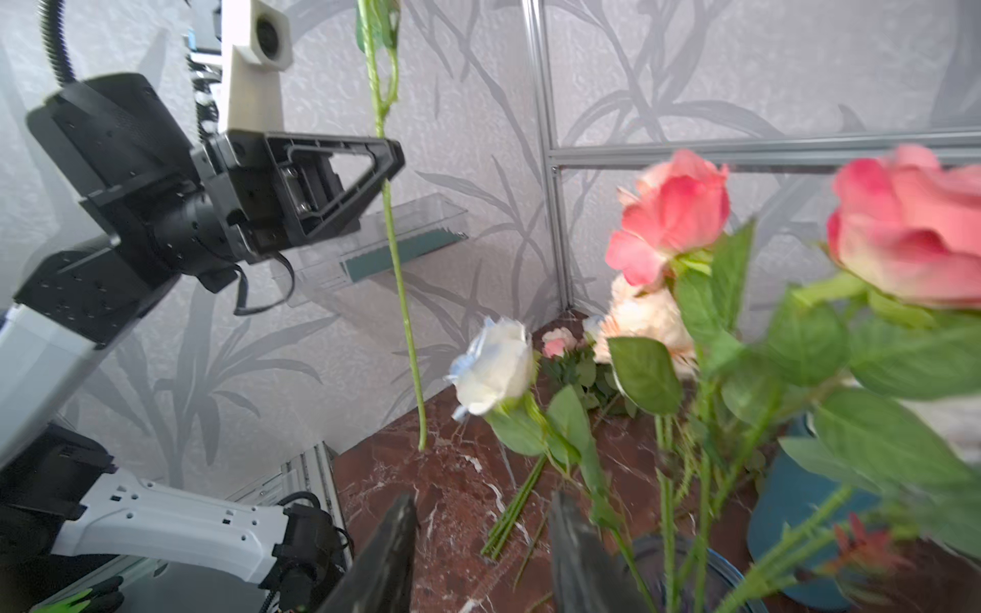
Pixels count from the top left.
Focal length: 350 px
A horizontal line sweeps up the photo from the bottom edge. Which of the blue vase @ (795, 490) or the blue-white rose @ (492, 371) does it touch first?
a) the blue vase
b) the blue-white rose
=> a
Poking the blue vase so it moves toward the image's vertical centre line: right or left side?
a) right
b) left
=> a
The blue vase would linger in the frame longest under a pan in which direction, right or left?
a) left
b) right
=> b
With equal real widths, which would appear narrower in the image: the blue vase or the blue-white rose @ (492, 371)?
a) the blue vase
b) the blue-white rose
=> a
